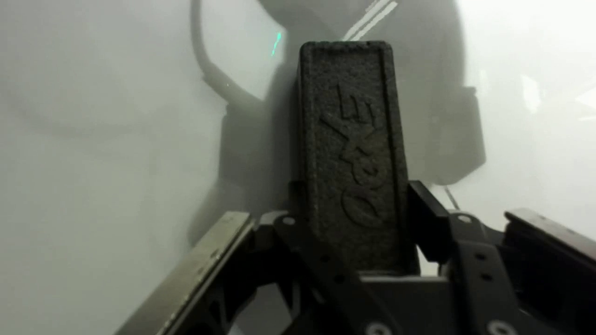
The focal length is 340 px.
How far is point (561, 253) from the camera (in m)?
0.104
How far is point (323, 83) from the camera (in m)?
0.167
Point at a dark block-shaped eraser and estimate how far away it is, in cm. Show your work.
Position in the image: (352, 158)
Endpoints: (337, 42), (365, 270)
Size in pixels = √((365 − 337)² + (270 − 42)²) = 230 px
Actual size ≈ 11.2 cm
Depth = focal length × actual size ÷ size in pixels = 340 × 11.2 ÷ 230 = 16.6 cm
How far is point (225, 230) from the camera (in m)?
0.114
